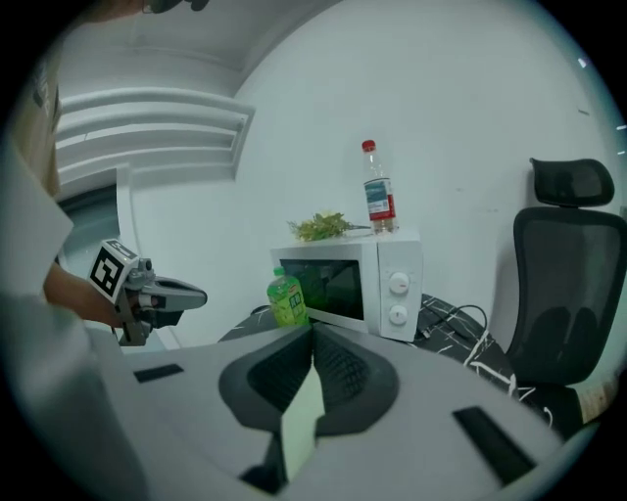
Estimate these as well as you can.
How far from pixel (186, 251) is pixel (445, 213), in mm? Roughly is fine. 1629 mm
I'd like the distance from the camera to pixel (256, 228). (in mm) Roughly is fine. 1208 mm
Determine whether pixel (445, 213) is positioned at a distance of less than 200 mm from the camera. No
Find the distance between pixel (186, 251) and the camera. (in mm) Roughly is fine. 987 mm
distance from pixel (337, 310) to pixel (280, 184), in mm? Roughly is fine. 827 mm
How far is pixel (280, 184) from where the picture was taken, in mm? Roughly is fine. 893 mm
Could you figure out which of pixel (234, 247) and pixel (337, 310) is farther away? Pixel (234, 247)
